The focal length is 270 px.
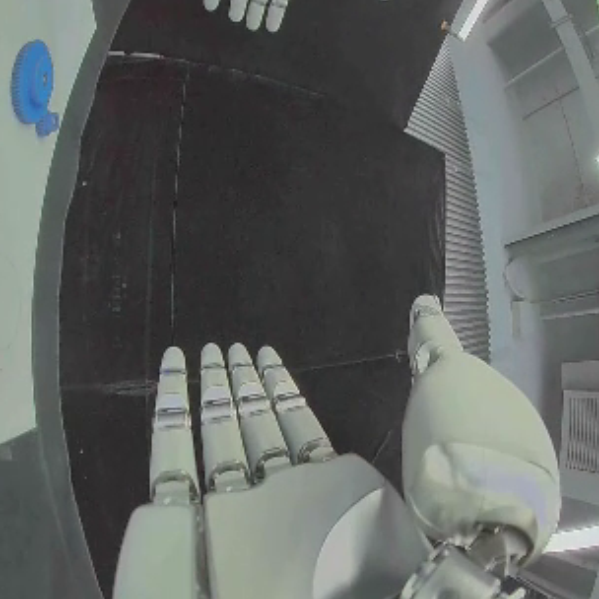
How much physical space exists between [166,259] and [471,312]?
1.516m

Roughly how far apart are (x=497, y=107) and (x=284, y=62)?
2167mm

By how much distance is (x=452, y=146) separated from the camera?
1.406 meters

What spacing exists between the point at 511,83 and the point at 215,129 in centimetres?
273.7

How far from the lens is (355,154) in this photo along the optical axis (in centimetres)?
97.7

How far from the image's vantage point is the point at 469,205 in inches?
55.63

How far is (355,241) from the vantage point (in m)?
0.971

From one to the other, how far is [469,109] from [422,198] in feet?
3.799

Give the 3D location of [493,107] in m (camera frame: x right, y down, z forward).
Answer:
(1.654, -1.391, 1.716)

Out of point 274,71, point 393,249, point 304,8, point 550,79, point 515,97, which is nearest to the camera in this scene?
point 304,8

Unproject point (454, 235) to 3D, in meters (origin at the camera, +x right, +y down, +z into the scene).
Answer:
(0.859, -0.295, 1.321)

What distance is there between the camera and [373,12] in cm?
70.8

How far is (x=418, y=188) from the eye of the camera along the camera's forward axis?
109.8 centimetres

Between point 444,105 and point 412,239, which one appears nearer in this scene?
point 412,239

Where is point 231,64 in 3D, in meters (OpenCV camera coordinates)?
(-0.255, -0.643, 0.785)

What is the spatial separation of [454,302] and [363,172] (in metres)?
0.771

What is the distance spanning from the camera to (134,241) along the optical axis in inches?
28.63

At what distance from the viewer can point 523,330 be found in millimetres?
1508

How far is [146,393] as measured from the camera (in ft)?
2.317

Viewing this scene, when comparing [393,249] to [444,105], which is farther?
[444,105]

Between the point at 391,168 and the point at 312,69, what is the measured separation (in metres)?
0.459

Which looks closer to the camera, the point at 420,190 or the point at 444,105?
the point at 420,190

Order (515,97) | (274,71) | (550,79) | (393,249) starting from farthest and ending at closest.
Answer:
(515,97)
(550,79)
(393,249)
(274,71)
